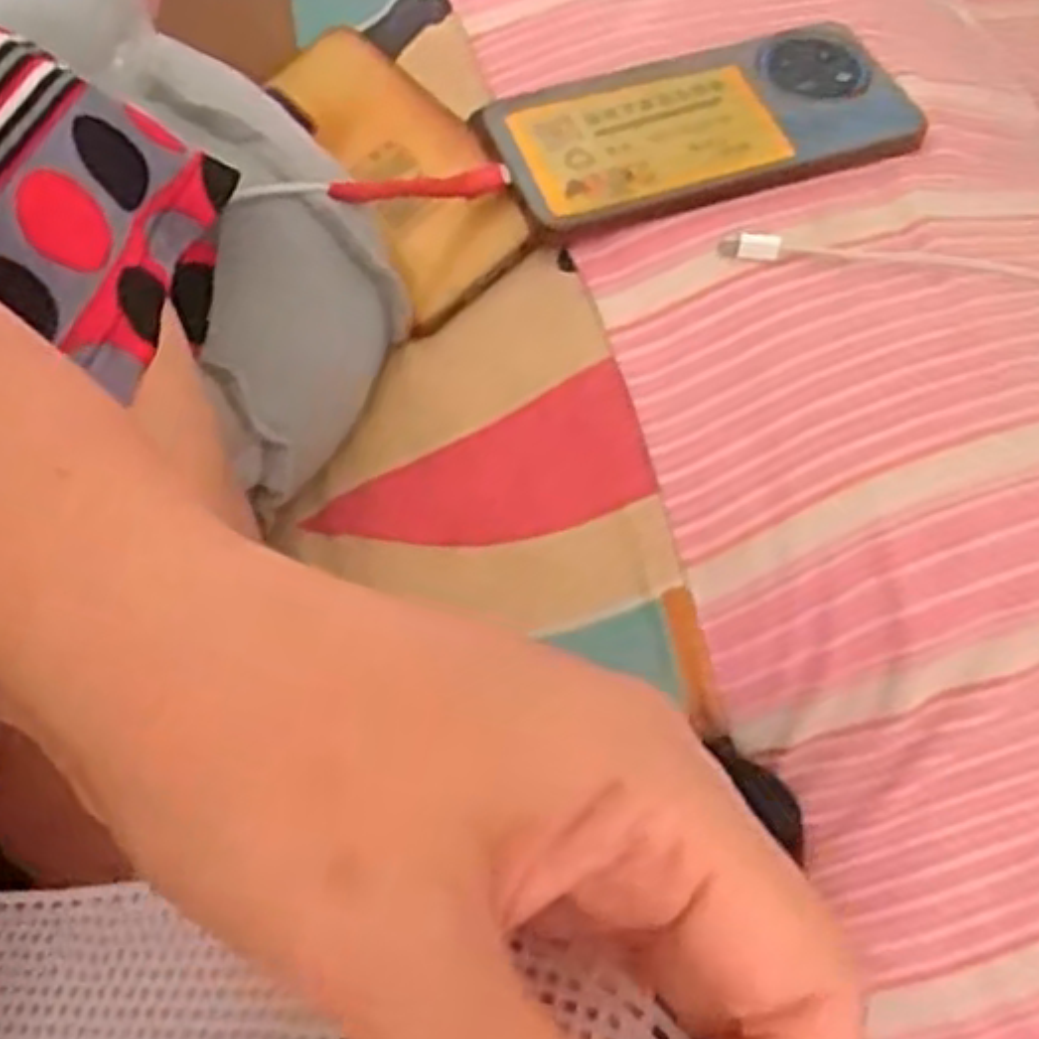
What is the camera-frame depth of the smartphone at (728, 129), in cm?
51.1
